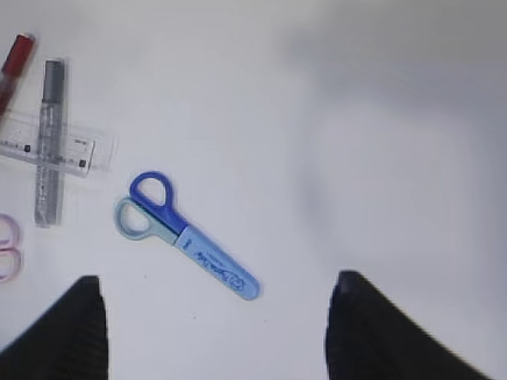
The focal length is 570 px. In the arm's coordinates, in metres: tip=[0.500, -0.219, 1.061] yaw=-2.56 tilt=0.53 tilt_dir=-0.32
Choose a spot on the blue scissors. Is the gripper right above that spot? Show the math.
Blue scissors: pixel (187, 239)
Where the gripper would land: (346, 201)
Error right in the picture: about -0.110 m
Error up in the picture: about -0.029 m
Picture right, in the arm's axes = (cos(yaw), sin(yaw)) = (cos(-2.56), sin(-2.56)) = (-0.836, -0.549)
Picture up, in the arm's axes = (-sin(yaw), cos(yaw)) = (0.549, -0.836)
Move = error right * picture right + error up * picture up = -0.110 * (-0.836, -0.549) + (-0.029) * (0.549, -0.836) = (0.076, 0.085) m
Target = tip + move = (0.500, -0.219) + (0.076, 0.085) = (0.576, -0.134) m
Length of the move = sqrt(0.076^2 + 0.085^2) = 0.114 m
Lined up (within 0.02 m)? 0.114 >= 0.02, so no
